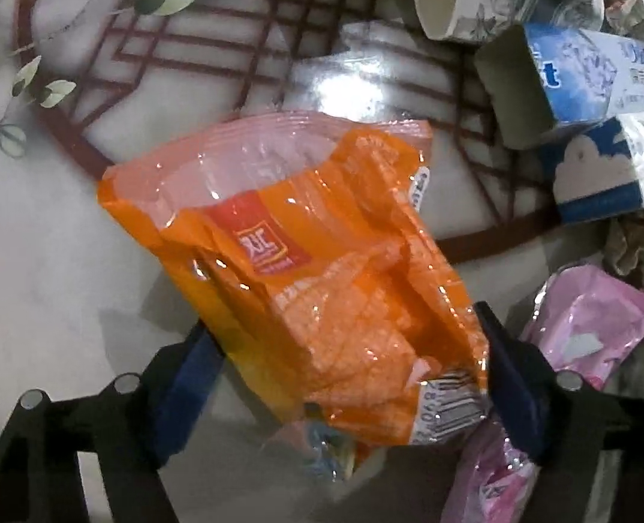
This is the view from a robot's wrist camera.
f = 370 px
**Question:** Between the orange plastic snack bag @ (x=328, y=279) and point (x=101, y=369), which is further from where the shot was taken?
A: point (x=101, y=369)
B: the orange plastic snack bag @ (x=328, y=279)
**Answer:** A

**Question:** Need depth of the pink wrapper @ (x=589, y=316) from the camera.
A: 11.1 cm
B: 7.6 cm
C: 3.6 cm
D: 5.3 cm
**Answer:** A

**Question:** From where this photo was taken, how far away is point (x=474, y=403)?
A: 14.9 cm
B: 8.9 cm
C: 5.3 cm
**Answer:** B

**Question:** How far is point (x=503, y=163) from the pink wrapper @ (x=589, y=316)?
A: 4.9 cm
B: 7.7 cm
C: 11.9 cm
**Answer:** B

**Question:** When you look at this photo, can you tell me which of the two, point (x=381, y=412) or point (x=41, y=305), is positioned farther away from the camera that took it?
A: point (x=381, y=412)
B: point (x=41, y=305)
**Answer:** B

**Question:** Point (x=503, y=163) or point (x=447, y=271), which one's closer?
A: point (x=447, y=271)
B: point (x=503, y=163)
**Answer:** A

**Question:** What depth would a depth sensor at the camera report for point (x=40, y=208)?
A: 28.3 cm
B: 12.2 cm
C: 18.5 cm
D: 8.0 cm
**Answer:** B

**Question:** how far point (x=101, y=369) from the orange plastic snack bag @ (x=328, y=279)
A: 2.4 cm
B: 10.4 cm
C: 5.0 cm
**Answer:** B

